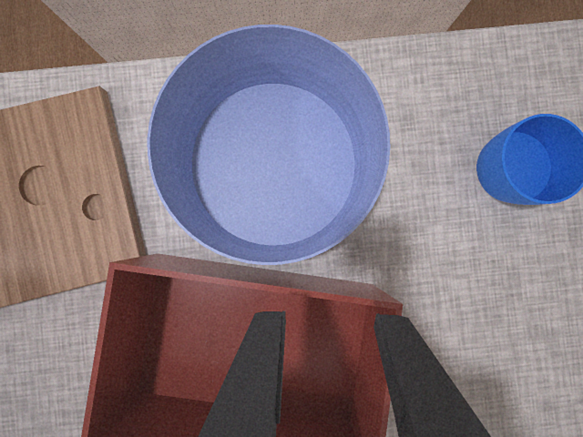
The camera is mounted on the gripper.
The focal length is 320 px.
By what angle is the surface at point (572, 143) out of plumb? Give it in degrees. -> About 2 deg
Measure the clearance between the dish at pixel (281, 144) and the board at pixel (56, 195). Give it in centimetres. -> About 3.5 cm
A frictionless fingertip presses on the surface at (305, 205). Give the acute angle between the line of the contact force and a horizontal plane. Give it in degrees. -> About 90 deg
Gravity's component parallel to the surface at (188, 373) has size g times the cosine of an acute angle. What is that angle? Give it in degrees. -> About 90 deg
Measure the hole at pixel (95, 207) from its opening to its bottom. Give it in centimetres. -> About 0.4 cm
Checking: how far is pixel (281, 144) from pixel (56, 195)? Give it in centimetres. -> About 13.0 cm
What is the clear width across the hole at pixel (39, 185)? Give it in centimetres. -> About 2.2 cm
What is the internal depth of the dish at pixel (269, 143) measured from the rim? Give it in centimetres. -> About 4.4 cm
